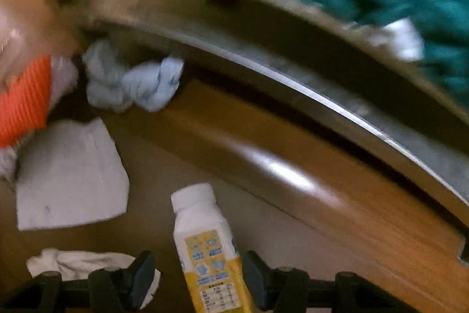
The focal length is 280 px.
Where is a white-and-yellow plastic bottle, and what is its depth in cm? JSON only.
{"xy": [210, 266], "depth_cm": 20.2}
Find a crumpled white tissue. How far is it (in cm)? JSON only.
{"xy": [80, 263], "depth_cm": 26.5}
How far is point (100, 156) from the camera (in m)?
0.285
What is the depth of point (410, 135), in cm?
17.0
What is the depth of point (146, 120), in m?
0.287
